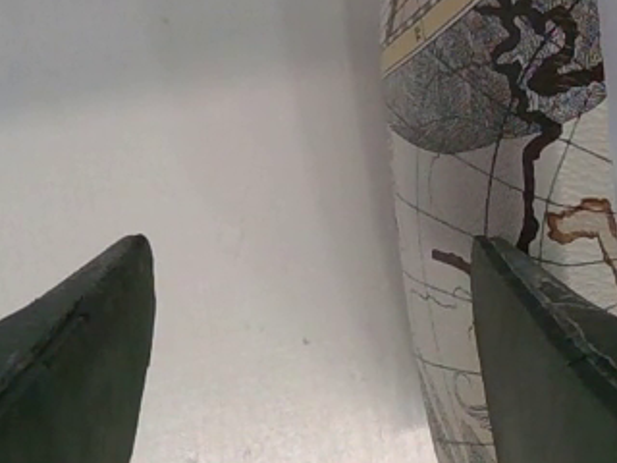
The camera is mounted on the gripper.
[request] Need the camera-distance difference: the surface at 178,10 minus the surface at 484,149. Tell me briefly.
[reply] Estimated 1.9 in.
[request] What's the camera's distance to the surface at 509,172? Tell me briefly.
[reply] Roughly 5.8 in from the viewpoint.
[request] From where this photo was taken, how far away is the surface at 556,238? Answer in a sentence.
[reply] I'd estimate 5.6 in.
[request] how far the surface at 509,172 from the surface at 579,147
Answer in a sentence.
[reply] They're about 0.5 in apart.
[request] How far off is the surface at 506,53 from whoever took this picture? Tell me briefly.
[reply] 5.6 in or so.
